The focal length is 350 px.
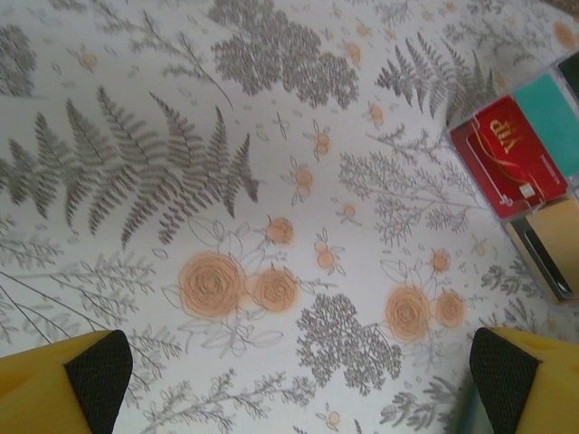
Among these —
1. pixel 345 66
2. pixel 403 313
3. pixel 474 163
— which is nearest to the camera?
pixel 403 313

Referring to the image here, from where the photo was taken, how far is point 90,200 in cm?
20.2

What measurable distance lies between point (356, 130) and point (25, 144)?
0.729 ft

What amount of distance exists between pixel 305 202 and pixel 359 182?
51 millimetres

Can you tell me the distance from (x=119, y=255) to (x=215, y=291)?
0.193 ft

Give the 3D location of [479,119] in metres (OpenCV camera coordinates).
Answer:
(0.162, -0.085, 0.302)

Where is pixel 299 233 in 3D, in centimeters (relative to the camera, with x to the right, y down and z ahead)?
(0.5, 1.1, 24.5)

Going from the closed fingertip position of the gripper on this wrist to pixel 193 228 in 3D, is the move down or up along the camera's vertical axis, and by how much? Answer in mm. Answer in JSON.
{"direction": "up", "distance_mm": 28}

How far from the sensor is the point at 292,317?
0.230m

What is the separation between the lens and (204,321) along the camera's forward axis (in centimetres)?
20.9

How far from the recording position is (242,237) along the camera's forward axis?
9.05 inches

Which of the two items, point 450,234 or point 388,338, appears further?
point 450,234

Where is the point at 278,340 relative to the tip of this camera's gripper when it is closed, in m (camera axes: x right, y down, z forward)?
(-0.011, 0.044, 0.130)

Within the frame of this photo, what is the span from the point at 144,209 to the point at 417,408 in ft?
0.754

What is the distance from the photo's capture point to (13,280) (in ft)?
0.590

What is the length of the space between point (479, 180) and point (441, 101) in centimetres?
8.2

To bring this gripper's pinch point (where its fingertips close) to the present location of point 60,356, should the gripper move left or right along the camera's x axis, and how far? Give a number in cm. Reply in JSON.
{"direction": "left", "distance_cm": 5.1}

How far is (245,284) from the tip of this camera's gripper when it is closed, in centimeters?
13.4

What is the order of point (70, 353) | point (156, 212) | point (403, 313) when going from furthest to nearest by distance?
point (403, 313) → point (156, 212) → point (70, 353)

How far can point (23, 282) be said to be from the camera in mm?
181

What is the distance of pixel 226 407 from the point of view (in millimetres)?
203

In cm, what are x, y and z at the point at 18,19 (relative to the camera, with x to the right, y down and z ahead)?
(-16.4, -11.8, 20.9)

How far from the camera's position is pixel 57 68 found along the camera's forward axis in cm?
21.1

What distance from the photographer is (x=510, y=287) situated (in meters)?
0.309

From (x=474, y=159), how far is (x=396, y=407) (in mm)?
218

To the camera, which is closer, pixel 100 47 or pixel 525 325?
pixel 100 47

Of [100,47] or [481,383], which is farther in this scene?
[100,47]
